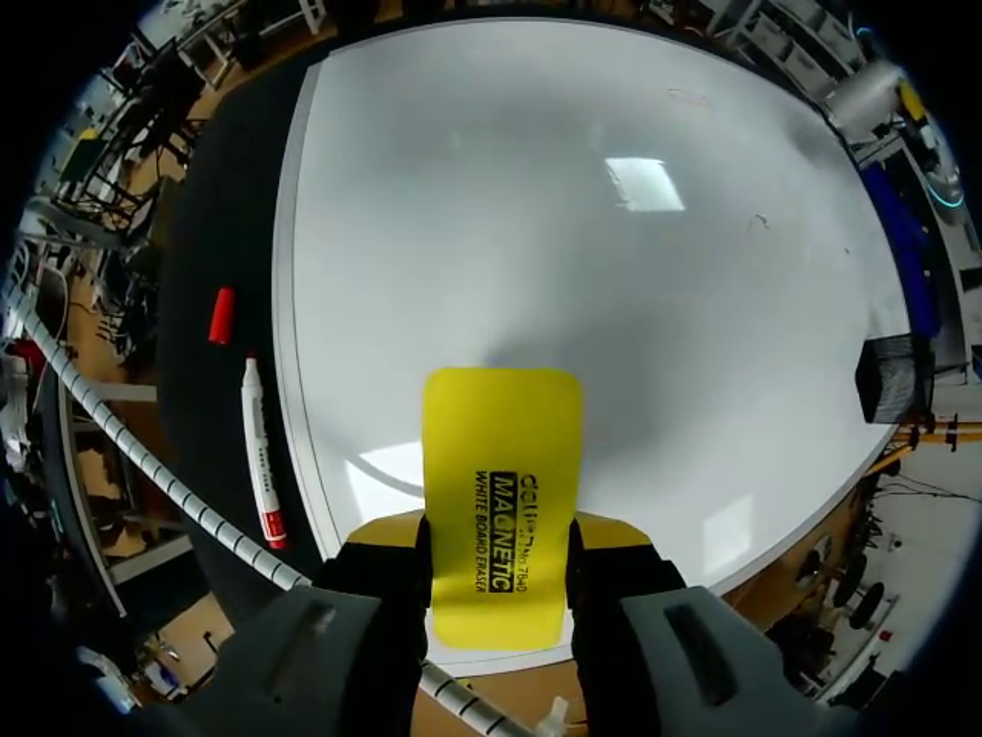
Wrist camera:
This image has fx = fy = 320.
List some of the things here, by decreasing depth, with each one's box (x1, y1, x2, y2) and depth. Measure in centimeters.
- whiteboard: [273, 18, 908, 591], 17.4 cm
- white red marker: [241, 358, 287, 550], 15.5 cm

